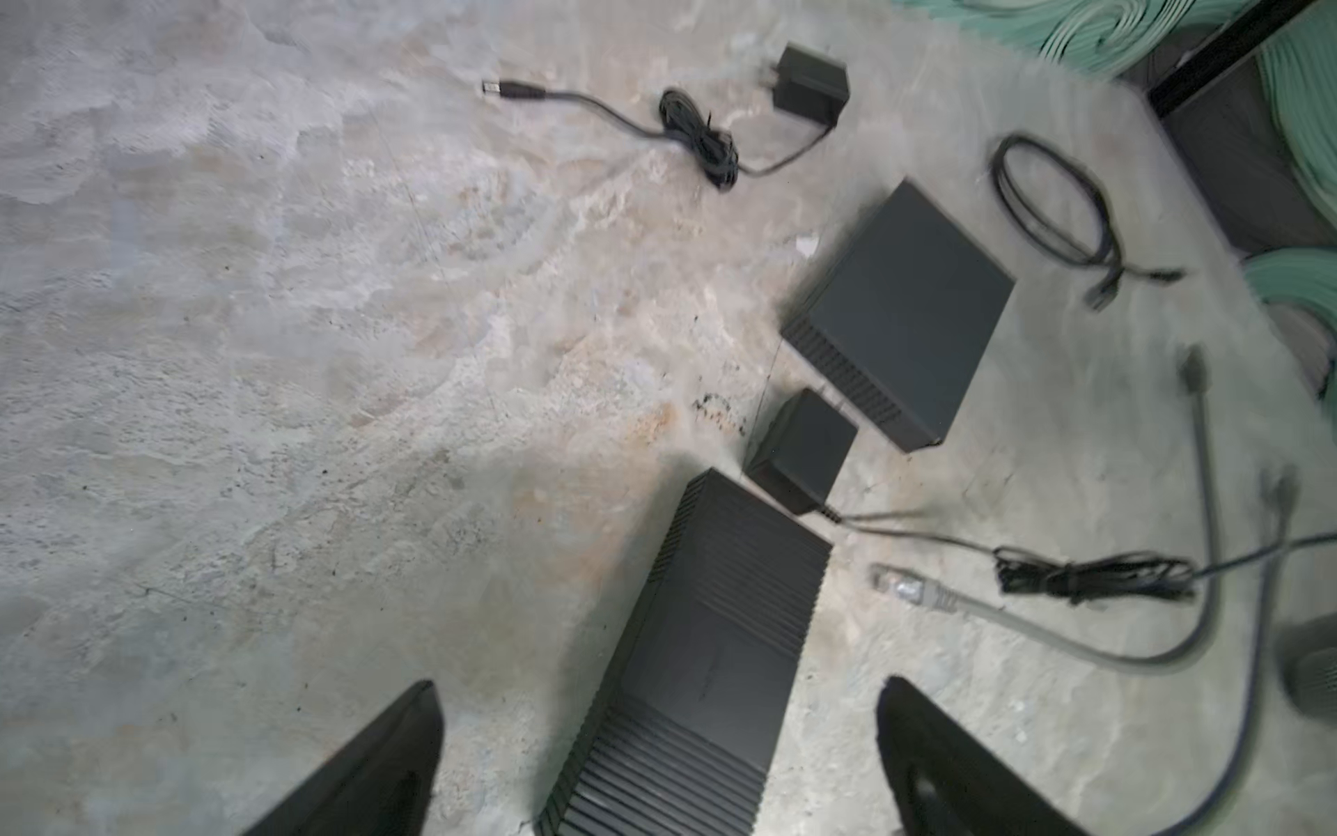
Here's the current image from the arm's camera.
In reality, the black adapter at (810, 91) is 56 mm wide.
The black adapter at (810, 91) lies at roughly 336 mm from the camera.
